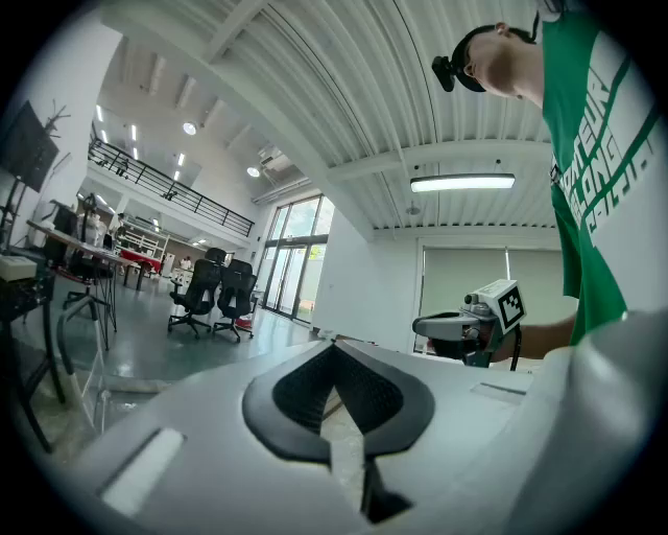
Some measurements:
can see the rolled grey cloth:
no
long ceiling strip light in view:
yes
